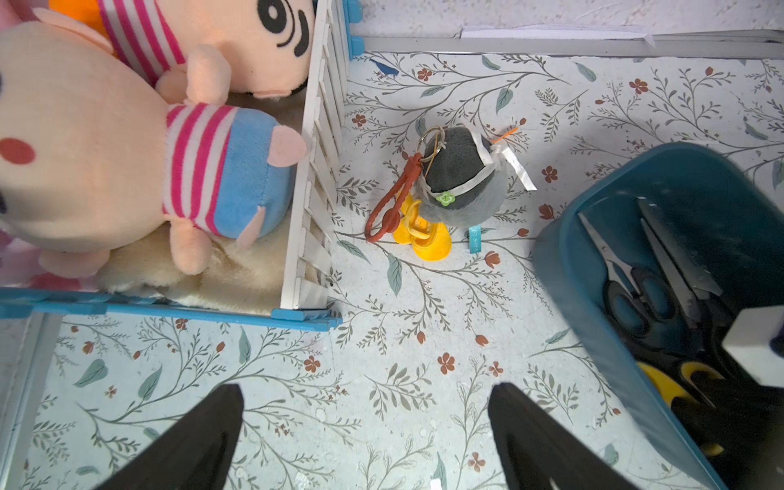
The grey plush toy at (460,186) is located 162 mm from the end effector's fingertips.
